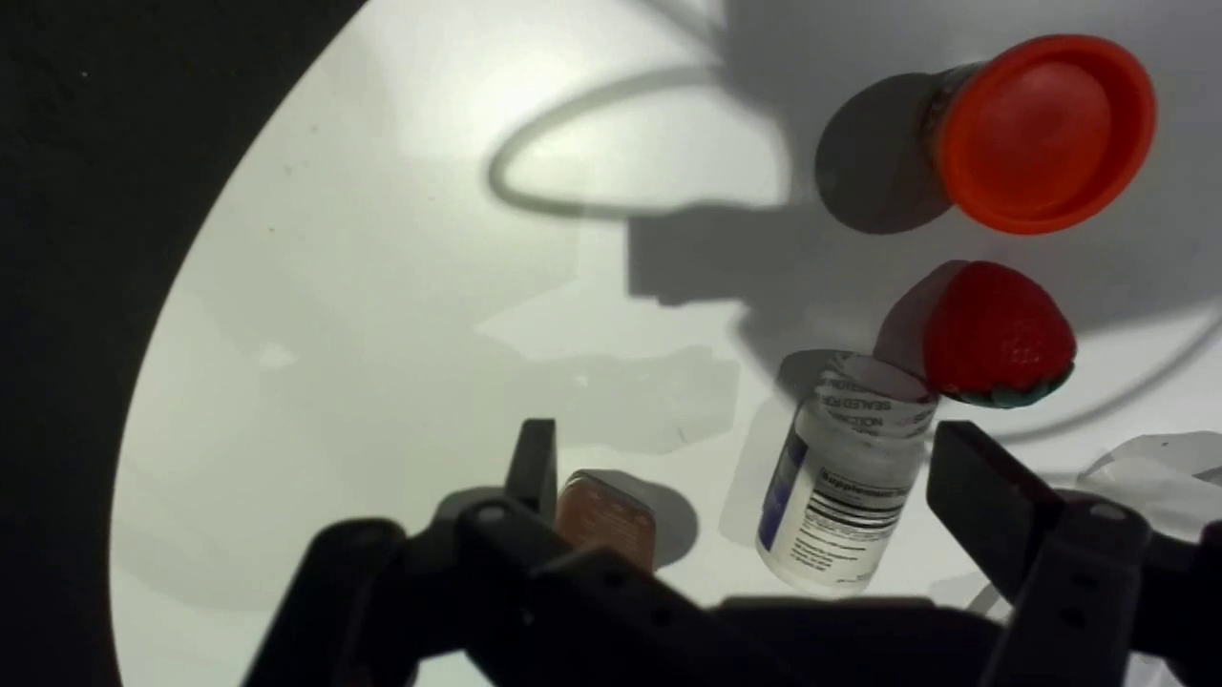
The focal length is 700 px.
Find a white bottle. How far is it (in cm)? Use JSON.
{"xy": [854, 451], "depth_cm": 23.8}
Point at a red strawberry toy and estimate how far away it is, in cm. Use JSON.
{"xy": [999, 335], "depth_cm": 22.5}
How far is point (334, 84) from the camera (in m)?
0.248
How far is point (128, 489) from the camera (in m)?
0.329
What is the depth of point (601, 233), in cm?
26.1
